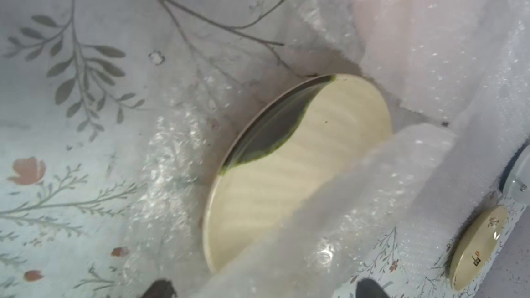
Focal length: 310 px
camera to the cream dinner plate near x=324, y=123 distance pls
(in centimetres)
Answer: 19.3
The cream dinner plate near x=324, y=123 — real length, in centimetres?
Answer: 13.1
